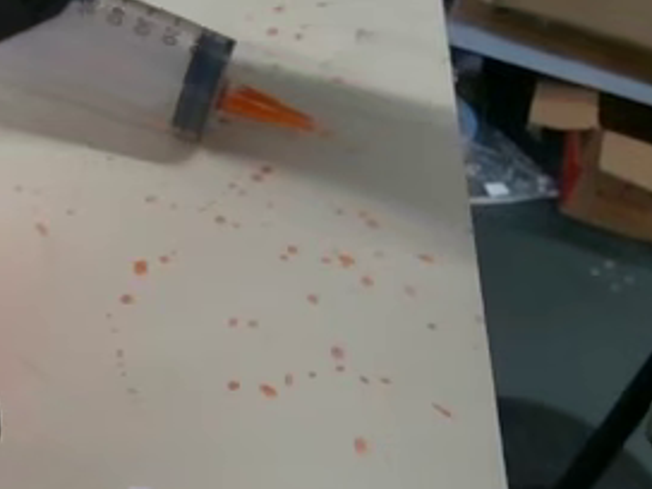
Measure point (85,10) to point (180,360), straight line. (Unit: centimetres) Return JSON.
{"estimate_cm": 13.1}

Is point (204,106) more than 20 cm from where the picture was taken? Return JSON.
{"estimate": true}

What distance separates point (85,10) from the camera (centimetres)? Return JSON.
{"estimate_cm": 32.0}

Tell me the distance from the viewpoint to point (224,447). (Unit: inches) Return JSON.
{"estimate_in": 9.6}

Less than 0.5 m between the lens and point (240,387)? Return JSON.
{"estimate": true}

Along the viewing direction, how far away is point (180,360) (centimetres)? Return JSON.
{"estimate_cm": 26.2}

